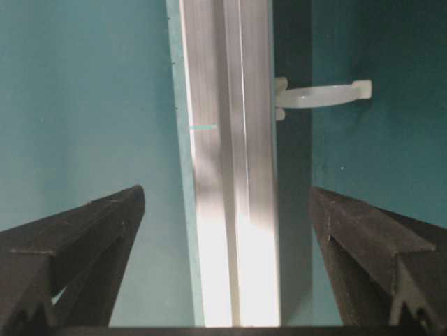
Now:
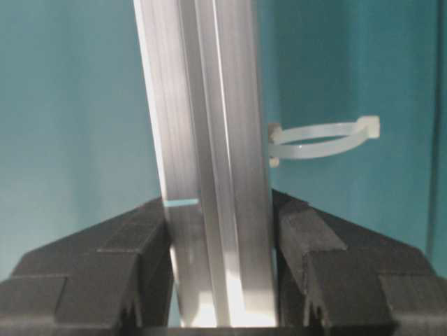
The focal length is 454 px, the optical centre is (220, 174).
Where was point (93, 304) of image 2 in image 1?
on the gripper
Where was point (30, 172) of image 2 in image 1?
out of view
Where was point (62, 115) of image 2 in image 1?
[22, 71]
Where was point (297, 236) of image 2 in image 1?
on the gripper
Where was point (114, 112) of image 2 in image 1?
[103, 67]
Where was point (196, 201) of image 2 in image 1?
moved
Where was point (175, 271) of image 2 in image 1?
moved
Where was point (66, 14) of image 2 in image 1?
out of view
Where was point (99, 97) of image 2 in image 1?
[80, 43]
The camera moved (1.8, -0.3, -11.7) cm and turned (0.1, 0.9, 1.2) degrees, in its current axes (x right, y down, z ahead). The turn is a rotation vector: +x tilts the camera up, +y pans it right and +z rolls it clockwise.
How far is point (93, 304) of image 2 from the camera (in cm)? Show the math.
In image 1: it moves with the camera, so can't triangulate
Depth ≈ 7.8 cm
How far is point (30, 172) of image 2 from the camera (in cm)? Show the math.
In image 1: out of view, so can't triangulate
Depth ≈ 32.8 cm
